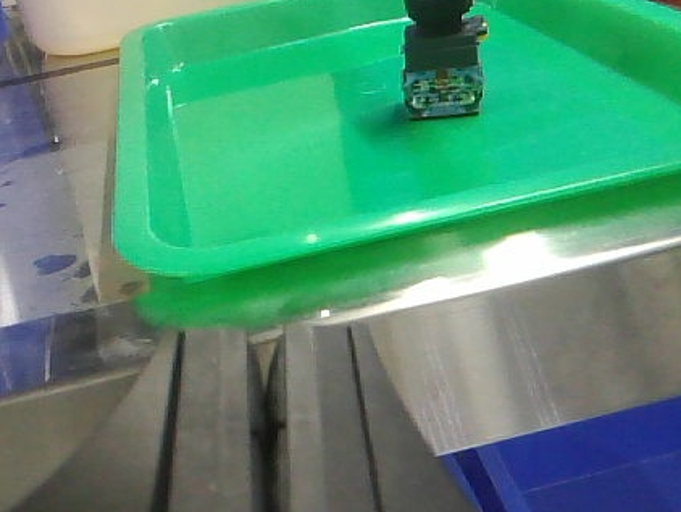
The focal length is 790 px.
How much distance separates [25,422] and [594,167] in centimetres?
18.9

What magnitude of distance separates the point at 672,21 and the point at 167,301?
260mm

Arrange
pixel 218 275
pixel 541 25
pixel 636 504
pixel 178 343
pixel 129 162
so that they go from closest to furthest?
pixel 178 343
pixel 218 275
pixel 129 162
pixel 541 25
pixel 636 504

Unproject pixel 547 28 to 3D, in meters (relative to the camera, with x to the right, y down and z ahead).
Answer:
(0.116, -0.128, 0.454)

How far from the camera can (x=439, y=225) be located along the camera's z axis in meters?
0.254

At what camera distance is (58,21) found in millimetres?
550

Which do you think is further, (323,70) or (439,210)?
(323,70)

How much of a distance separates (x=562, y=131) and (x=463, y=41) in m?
0.059

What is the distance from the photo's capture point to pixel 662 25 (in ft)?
1.199

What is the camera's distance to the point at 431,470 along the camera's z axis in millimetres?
85

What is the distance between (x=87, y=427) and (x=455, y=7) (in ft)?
0.775

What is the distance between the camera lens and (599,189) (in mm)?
258

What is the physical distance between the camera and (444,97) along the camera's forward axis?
14.64 inches

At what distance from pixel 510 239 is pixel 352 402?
6.51 inches

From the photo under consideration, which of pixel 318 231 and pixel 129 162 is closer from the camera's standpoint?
pixel 318 231

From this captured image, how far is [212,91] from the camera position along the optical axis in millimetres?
460

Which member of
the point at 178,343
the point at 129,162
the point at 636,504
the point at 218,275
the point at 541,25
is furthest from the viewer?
the point at 636,504

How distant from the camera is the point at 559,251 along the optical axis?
0.245 meters

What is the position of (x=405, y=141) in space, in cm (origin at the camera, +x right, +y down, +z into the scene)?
(3.0, -5.2, 36.6)

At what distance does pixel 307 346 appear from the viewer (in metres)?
0.106

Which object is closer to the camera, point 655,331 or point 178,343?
point 178,343

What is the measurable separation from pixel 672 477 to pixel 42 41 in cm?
85.4

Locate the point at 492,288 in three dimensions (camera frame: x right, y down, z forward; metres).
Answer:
(0.043, 0.009, 0.234)
